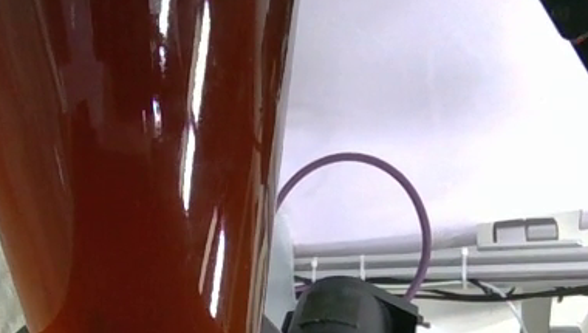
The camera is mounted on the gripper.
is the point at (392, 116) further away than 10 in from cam yep
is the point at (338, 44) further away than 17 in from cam yep
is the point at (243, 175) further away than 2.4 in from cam yep
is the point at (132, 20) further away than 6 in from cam nope
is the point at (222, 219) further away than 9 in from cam nope
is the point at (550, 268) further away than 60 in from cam nope
